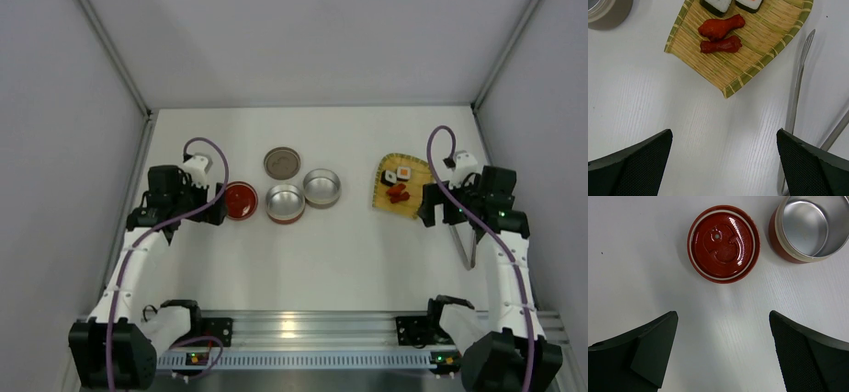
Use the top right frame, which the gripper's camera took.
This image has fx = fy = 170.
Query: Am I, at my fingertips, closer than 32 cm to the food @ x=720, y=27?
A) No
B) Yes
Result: B
